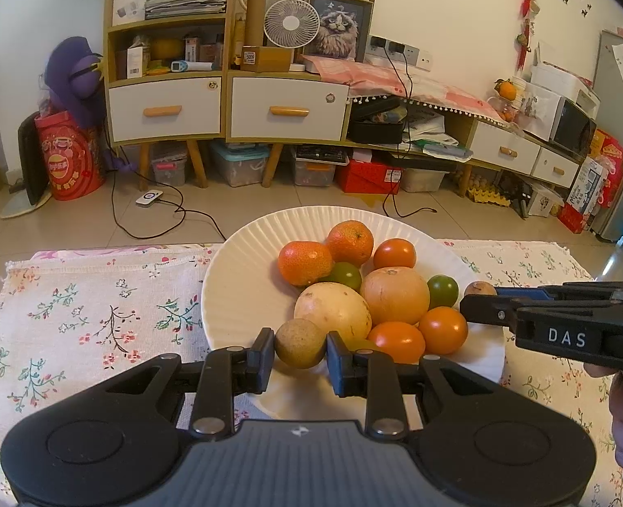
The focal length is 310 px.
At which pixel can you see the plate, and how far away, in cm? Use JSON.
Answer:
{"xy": [243, 274], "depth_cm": 20.6}

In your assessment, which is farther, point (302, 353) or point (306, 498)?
point (302, 353)

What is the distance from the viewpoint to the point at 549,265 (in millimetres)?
344

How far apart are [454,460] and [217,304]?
154mm

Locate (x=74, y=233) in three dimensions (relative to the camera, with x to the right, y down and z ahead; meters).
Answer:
(-0.737, -0.073, 0.739)

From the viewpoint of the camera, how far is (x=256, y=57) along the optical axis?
29.64 inches

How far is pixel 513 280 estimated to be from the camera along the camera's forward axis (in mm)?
299

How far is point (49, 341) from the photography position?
15.7 cm

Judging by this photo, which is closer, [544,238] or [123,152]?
[123,152]

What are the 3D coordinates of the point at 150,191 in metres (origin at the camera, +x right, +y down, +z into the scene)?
(-0.552, -0.217, 0.928)

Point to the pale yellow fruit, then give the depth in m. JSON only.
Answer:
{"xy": [332, 308], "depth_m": 0.181}

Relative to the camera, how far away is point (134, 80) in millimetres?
690

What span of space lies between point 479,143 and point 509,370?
114.1 cm

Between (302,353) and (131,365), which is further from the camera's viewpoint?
(131,365)

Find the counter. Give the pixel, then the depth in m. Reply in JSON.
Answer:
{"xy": [84, 315], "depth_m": 0.183}

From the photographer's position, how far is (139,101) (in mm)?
735

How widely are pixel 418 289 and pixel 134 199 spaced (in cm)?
99.9

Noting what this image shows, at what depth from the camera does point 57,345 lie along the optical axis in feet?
0.512

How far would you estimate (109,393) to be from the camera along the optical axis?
0.060 metres

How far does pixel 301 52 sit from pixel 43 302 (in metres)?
1.094
